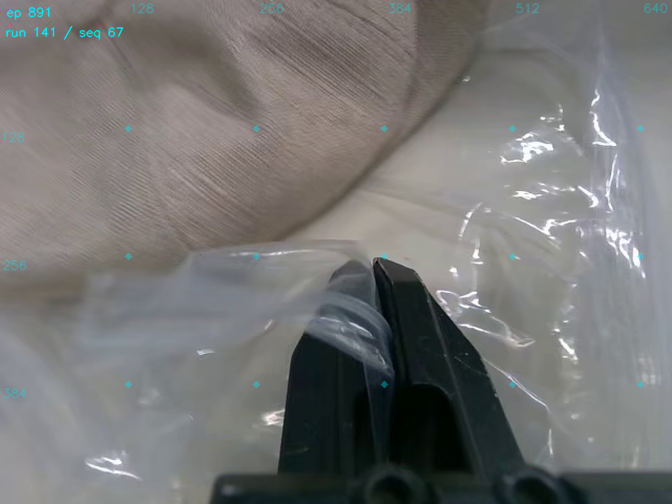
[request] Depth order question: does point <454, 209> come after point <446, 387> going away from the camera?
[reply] yep
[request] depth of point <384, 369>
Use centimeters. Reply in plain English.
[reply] The range from the camera to point <384, 369> is 6.6 centimetres.
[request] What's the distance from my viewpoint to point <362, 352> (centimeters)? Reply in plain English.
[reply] Along the camera's viewing axis, point <362, 352> is 6.7 centimetres out.
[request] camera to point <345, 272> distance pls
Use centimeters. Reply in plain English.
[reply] As far as I can tell, point <345, 272> is 8.5 centimetres from the camera.
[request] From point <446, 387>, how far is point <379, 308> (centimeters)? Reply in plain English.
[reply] The distance of point <446, 387> from point <379, 308> is about 2.0 centimetres.
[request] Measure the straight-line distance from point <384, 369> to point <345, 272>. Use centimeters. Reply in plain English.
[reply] The real-world distance between point <384, 369> and point <345, 272> is approximately 2.5 centimetres.
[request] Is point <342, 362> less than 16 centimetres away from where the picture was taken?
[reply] yep
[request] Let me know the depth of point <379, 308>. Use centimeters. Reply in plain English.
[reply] Looking through the camera, point <379, 308> is about 7.7 centimetres away.
